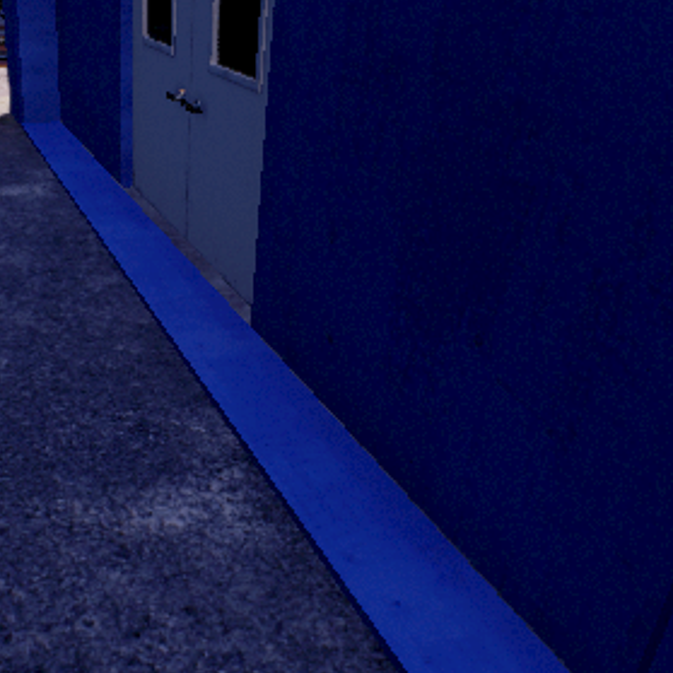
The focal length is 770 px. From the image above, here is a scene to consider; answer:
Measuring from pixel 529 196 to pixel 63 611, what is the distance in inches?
81.6

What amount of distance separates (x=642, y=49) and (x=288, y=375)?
246 centimetres

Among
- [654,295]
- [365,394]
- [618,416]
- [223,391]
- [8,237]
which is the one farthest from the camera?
[8,237]

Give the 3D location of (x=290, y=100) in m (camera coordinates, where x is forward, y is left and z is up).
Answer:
(3.82, 0.25, 1.17)

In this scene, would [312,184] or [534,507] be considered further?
[312,184]

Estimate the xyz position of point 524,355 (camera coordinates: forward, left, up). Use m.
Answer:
(2.68, -0.57, -0.06)

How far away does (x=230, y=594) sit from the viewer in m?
2.80

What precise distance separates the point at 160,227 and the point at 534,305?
13.2ft

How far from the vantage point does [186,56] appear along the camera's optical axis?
17.3ft

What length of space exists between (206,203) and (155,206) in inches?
49.3

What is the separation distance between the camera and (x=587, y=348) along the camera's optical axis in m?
2.46

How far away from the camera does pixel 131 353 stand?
4.26m

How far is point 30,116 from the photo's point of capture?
893 centimetres

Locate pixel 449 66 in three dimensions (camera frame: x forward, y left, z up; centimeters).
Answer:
(279, -37, 94)

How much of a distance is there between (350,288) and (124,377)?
4.42 feet

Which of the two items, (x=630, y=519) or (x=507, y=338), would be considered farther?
(x=507, y=338)

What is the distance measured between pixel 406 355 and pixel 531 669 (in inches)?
46.7

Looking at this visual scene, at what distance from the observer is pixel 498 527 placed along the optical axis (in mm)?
2922

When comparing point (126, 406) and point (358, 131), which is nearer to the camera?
point (358, 131)

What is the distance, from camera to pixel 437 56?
112 inches

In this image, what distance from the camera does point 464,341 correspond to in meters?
2.93

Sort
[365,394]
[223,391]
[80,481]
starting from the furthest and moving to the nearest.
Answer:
[223,391]
[365,394]
[80,481]

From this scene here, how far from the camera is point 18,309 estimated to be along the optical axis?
456cm
